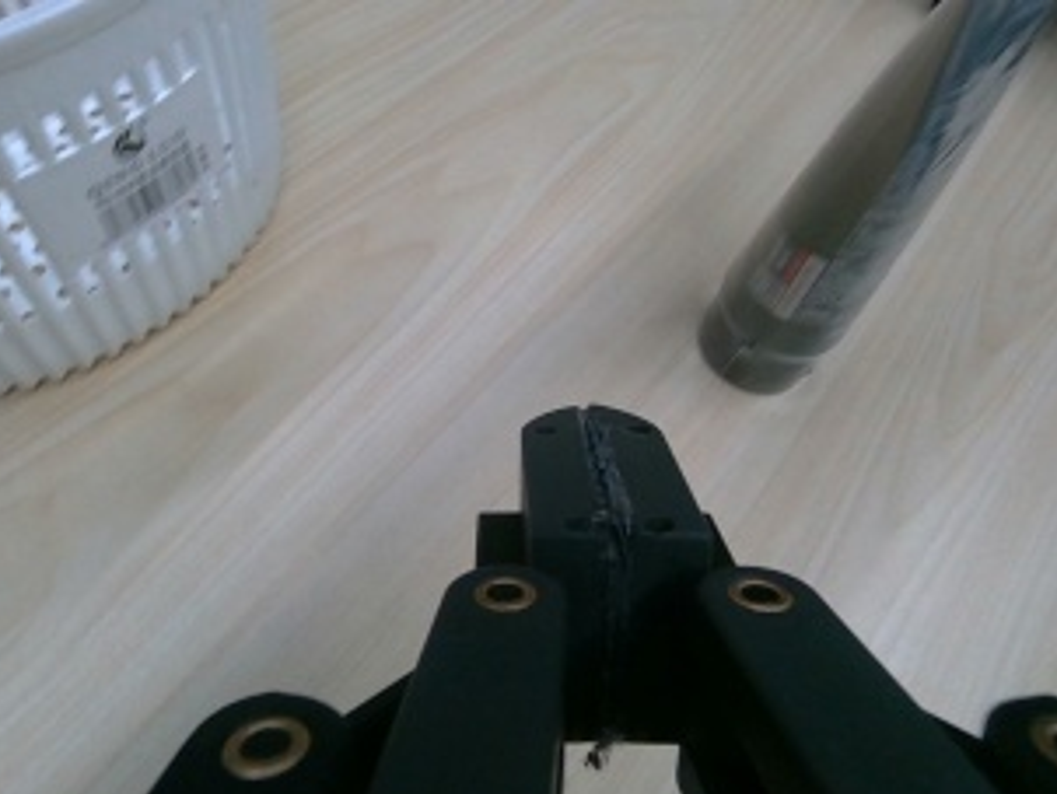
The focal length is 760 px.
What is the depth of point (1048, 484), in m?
0.24
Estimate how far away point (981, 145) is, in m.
0.32
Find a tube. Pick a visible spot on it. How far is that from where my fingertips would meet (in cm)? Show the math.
Where the fingertips would meet: pixel (583, 470), depth ≈ 11.4 cm
Tube: pixel (848, 194), depth ≈ 18.1 cm
Ahead = object depth - fingertip depth = 18.1 - 11.4 = 6.7 cm
Right of the fingertips ≈ 6.9 cm
Down from the fingertips ≈ -6.2 cm
Total distance = √(ahead² + right² + down²) = √(6.7² + 6.9² + (-6.2)²) = 11.4 cm
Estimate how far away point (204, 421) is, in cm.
21.1
